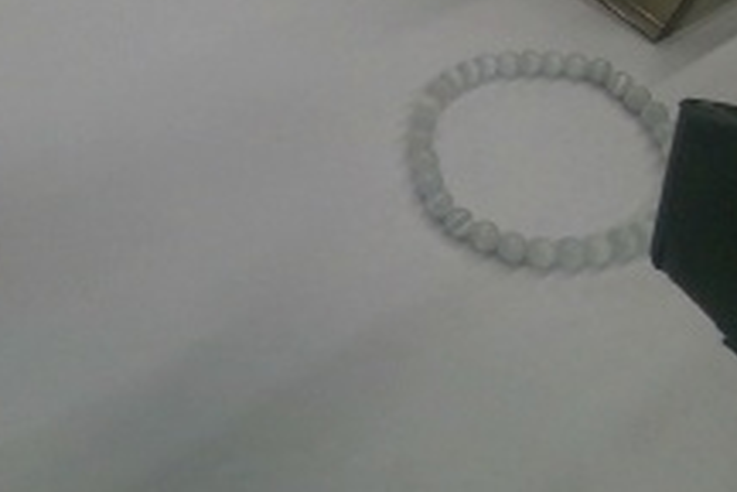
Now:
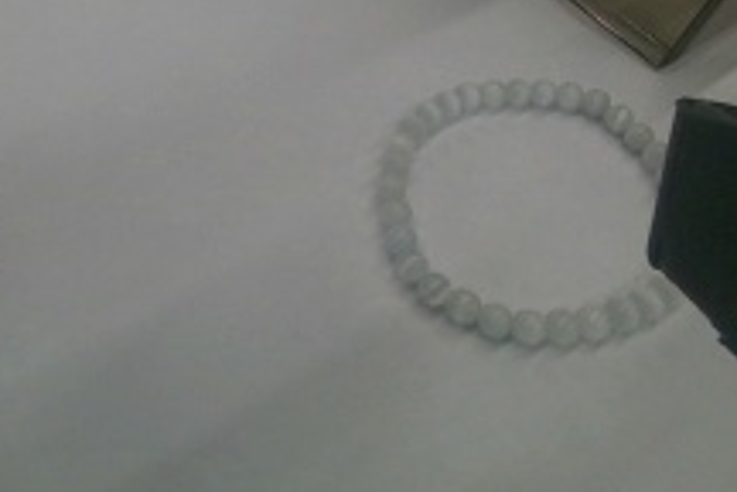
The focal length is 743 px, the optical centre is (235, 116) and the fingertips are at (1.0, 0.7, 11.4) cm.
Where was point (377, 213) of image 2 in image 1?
[408, 161]
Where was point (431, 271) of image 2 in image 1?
[456, 206]
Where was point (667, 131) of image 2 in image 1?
[665, 103]
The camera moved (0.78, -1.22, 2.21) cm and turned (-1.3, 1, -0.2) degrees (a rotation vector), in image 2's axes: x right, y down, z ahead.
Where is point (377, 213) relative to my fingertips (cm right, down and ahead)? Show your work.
Same point in image 1: (408, 161)
Lens distortion: small
Without the rotation = (408, 161) rotated by (1.3, -1, 0.2) degrees = (394, 145)
Parallax in y = 145 - 213 = -68 px
Pixels from centre = 145 - 116 = 29 px
Depth = (focal length * move down - pixels from centre * move ahead) / parallax = (743 * (-1.22) - 29 * 2.21) / (-68) = (-906.46 - 64.09) / (-68) = -970.55 / (-68) = 14.3 cm
Right of the camera = (x - centre x) * depth / focal length = (377 - 235) * 14.3 / 743 = 2.7 cm
Down from the camera = (y - centre y) * depth / focal length = (213 - 116) * 14.3 / 743 = 1.9 cm
Offset = (right, down, depth) - fingertips = (2.7, 1.9, 14.3) - (1.0, 0.7, 11.4) = (1.7, 1.2, 2.9) cm
Would closing now pinch that exact spot? no
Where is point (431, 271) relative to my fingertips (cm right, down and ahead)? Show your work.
Same point in image 1: (456, 206)
Lens distortion: small
Without the rotation = (456, 206) rotated by (1.3, -1, 0.2) degrees = (441, 189)
Parallax in y = 189 - 271 = -82 px
Pixels from centre = 189 - 116 = 73 px
Depth = (focal length * move down - pixels from centre * move ahead) / parallax = (743 * (-1.22) - 73 * 2.21) / (-82) = (-906.46 - 161.33) / (-82) = -1067.79 / (-82) = 13.0 cm
Right of the camera = (x - centre x) * depth / focal length = (431 - 235) * 13.0 / 743 = 3.4 cm
Down from the camera = (y - centre y) * depth / focal length = (271 - 116) * 13.0 / 743 = 2.7 cm
Offset = (right, down, depth) - fingertips = (3.4, 2.7, 13.0) - (1.0, 0.7, 11.4) = (2.4, 2.0, 1.6) cm
Would closing now pinch that exact spot? no
